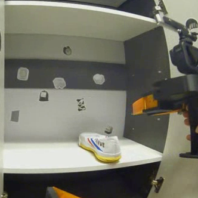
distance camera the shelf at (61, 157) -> The shelf at (61, 157) sits about 496 mm away.
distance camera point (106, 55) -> Point (106, 55) sits about 774 mm away.
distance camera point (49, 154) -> Point (49, 154) sits about 505 mm away.
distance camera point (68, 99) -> Point (68, 99) sits about 711 mm away.
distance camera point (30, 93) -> Point (30, 93) sits about 649 mm away.
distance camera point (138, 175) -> Point (138, 175) sits about 664 mm away.
